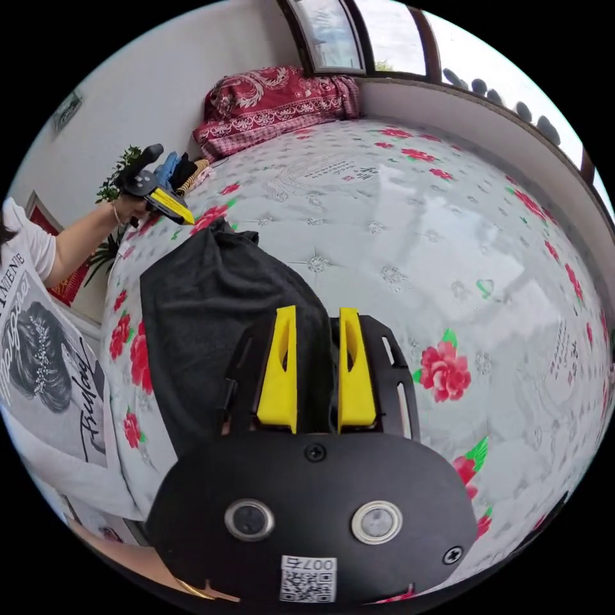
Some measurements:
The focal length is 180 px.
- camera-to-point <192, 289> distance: 0.26 meters.
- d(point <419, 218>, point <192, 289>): 0.42 meters.
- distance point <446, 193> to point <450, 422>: 0.47 meters.
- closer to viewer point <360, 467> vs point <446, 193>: Point <360, 467>.
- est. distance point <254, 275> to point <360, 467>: 0.25 meters.
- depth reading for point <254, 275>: 0.25 meters.
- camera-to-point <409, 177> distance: 0.33 meters.
